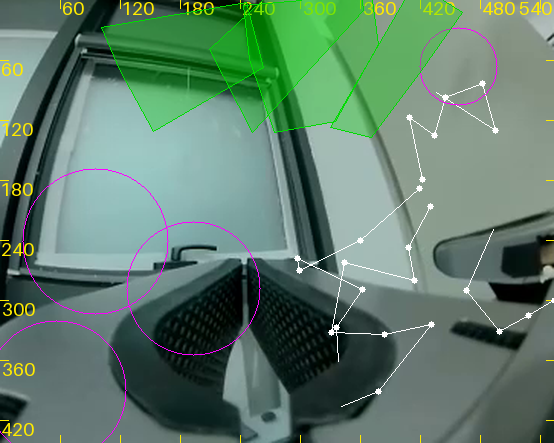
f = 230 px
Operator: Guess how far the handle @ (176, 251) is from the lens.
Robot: 60.7 centimetres
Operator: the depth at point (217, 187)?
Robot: 73.3 centimetres
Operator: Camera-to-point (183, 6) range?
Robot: 86.8 centimetres
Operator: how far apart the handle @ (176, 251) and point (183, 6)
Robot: 134.6 centimetres
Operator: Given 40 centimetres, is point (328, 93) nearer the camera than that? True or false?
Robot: False
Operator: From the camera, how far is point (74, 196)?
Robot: 50.8 centimetres
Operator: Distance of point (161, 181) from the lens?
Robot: 64.5 centimetres
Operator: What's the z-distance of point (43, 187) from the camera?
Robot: 43.8 centimetres
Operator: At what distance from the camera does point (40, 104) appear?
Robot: 38.2 centimetres
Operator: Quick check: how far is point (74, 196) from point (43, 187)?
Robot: 9.1 centimetres
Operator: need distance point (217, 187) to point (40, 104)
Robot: 60.7 centimetres
